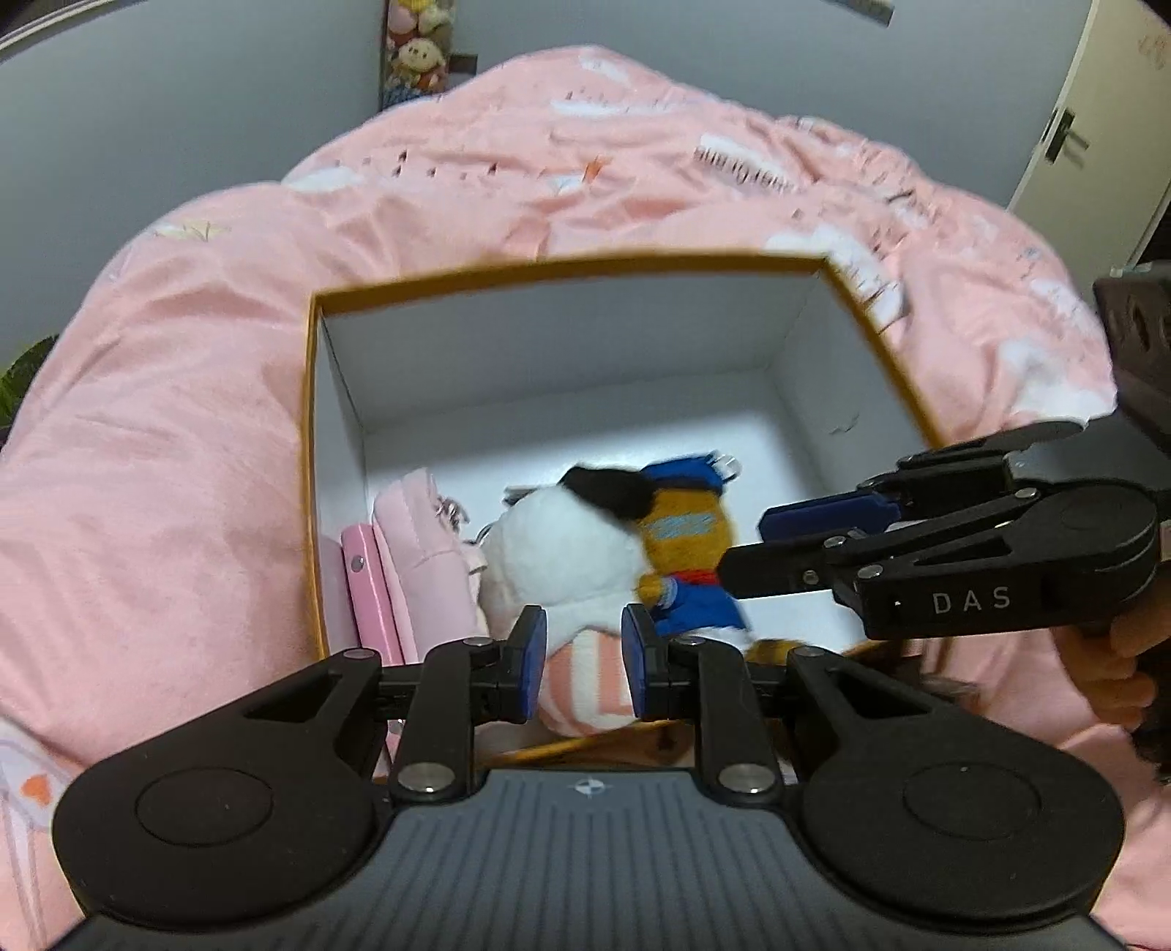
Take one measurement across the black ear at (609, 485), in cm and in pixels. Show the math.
Actual size ~ 4.0 cm
Endpoints: (572, 467), (652, 507)
Apparent size = sqrt((652 - 572)**2 + (507 - 467)**2) = 89 px
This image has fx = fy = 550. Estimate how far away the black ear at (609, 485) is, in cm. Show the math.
Depth = focal length * actual size / apparent size = 550 * 4.0 / 89 = 24.7 cm
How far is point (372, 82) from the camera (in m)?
1.587
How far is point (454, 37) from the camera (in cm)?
156.8
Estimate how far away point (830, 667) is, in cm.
8.9
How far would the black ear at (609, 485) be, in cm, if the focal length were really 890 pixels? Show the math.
Depth = focal length * actual size / apparent size = 890 * 4.0 / 89 = 40.0 cm
